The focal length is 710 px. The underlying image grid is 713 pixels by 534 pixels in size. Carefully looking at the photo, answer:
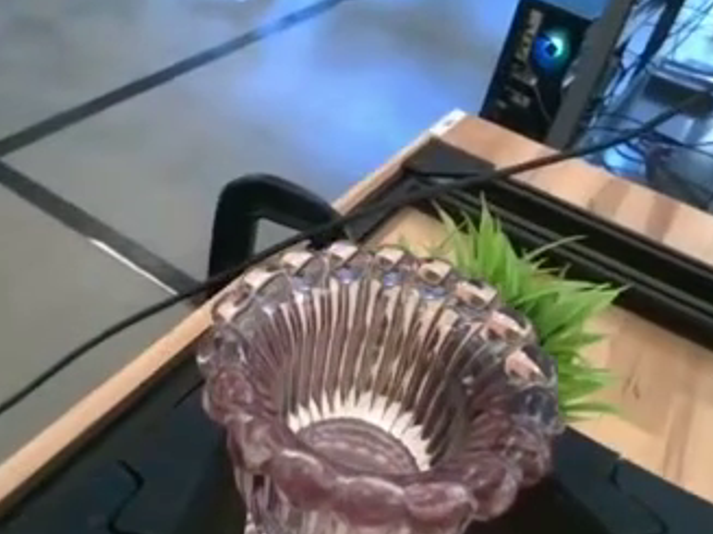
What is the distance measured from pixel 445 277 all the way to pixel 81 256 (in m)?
1.817

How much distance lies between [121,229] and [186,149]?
1.580 ft

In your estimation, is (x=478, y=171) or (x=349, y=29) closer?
(x=478, y=171)

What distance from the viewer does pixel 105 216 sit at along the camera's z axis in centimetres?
189.8

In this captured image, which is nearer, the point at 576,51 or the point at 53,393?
the point at 53,393

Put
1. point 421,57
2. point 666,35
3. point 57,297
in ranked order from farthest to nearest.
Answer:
point 421,57 > point 666,35 > point 57,297

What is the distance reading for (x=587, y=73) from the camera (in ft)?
5.918

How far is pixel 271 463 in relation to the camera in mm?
70

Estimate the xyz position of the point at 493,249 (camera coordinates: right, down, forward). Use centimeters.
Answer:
(5.4, -0.7, 28.9)

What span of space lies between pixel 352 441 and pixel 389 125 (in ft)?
8.596

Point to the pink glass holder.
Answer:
[378, 408]

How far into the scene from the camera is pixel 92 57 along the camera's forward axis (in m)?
2.618

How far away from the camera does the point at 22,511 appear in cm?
31.1

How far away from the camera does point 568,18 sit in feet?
7.601

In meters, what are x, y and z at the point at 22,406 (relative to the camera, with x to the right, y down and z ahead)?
(-0.676, 0.283, 1.359)

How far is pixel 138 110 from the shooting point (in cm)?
239.1

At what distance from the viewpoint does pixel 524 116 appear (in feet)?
8.189

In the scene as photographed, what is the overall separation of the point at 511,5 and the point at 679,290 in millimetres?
3781
